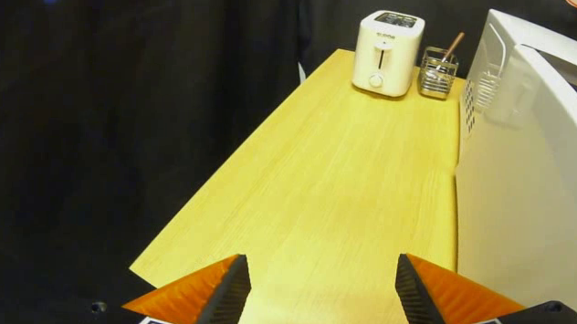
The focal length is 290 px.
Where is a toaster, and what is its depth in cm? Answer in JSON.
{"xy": [387, 52], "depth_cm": 53.8}
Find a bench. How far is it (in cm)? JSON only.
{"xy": [326, 203], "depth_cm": 36.7}
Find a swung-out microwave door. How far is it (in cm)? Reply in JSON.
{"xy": [554, 203], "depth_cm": 15.2}
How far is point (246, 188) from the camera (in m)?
0.369
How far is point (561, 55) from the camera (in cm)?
26.3
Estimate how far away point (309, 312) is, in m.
0.244
